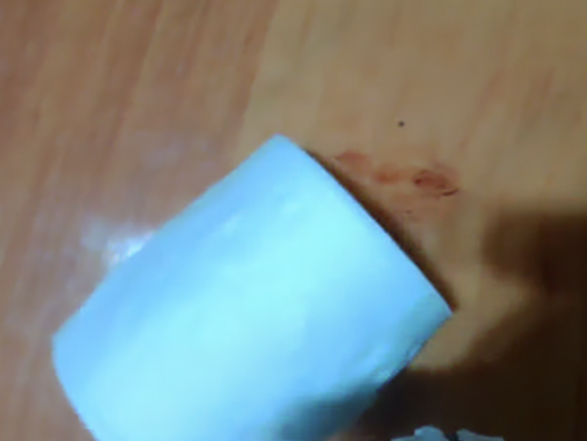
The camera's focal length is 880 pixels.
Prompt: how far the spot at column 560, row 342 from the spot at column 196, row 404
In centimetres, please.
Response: Around 16.2 centimetres.

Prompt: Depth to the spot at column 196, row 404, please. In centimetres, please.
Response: About 27.1 centimetres from the camera.

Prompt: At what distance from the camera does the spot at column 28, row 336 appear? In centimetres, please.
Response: I'd estimate 36.1 centimetres.

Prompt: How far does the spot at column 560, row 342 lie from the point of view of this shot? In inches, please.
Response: Estimated at 14.0 inches.

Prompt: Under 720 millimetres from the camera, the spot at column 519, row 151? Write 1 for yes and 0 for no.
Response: 1

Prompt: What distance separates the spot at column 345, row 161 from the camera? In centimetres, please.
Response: Approximately 36.2 centimetres.

